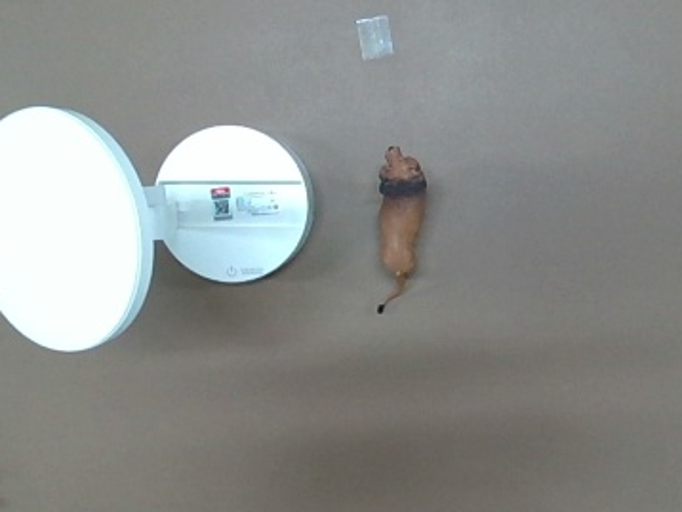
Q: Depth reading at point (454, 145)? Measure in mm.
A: about 566 mm
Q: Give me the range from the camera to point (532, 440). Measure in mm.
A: about 583 mm
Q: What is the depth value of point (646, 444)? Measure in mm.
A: about 573 mm
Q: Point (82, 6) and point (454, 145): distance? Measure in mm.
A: about 306 mm
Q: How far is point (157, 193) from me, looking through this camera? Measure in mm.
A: about 493 mm
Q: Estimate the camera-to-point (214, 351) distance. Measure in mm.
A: about 603 mm
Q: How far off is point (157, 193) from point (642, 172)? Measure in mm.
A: about 356 mm
